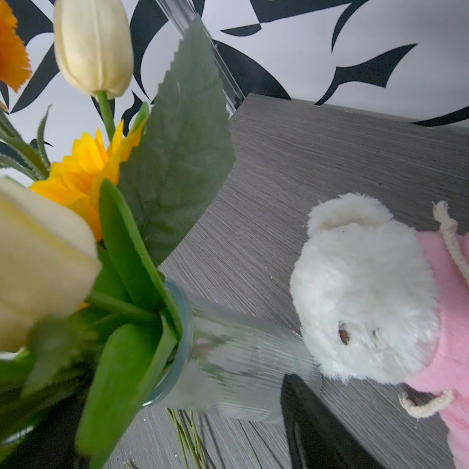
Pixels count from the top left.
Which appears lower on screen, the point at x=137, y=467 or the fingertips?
The point at x=137, y=467 is lower in the shot.
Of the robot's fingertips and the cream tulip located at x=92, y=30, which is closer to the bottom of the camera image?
The robot's fingertips are closer to the bottom edge than the cream tulip located at x=92, y=30.
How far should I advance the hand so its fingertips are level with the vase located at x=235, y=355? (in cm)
Around 5 centimetres to go.
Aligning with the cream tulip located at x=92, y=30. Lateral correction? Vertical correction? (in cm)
Move the gripper 5 centimetres left and 11 centimetres up.
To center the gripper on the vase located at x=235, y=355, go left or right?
Right.
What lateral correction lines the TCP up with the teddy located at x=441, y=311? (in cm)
About 14 centimetres right.
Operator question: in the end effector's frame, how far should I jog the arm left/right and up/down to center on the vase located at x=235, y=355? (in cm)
Aligning the claw with the vase located at x=235, y=355 in the end effector's frame takes 2 centimetres right and 5 centimetres down.
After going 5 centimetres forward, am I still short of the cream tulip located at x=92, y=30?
yes
